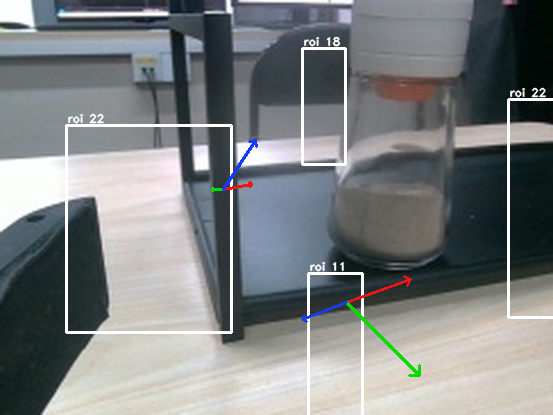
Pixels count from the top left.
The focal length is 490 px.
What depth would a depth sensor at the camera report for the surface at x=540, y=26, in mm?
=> 1454
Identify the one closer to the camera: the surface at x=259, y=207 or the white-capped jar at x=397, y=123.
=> white-capped jar at x=397, y=123
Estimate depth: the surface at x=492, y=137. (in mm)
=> 691
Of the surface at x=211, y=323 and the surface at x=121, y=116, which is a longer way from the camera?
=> surface at x=121, y=116
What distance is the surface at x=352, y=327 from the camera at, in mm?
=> 285
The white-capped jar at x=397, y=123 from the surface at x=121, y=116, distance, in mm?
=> 1423
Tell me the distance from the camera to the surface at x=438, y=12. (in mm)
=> 268
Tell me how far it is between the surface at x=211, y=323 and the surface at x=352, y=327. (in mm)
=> 81
